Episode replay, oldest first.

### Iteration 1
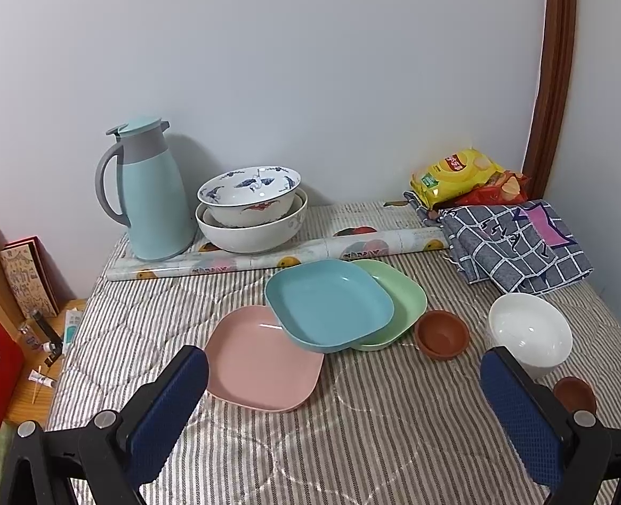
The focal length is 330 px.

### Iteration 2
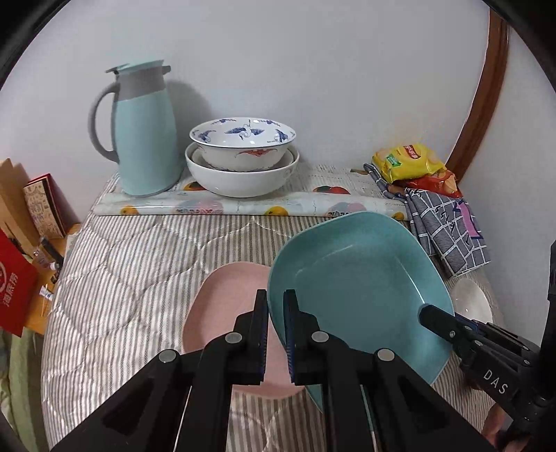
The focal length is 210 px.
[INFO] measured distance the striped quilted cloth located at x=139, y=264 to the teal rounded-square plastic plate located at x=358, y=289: 11 inches.
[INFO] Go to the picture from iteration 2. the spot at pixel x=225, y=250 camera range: 12 inches.
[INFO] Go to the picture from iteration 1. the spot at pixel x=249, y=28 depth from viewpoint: 19 inches.
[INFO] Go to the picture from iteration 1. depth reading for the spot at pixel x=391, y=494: 10 inches.
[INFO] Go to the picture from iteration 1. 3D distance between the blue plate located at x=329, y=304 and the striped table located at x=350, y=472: 8 inches.
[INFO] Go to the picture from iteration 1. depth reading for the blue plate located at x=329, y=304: 16 inches.
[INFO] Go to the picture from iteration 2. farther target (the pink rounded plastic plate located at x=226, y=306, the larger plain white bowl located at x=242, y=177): The larger plain white bowl.
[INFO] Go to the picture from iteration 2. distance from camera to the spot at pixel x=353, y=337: 5 inches.
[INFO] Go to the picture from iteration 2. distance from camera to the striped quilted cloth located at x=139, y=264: 10 inches.
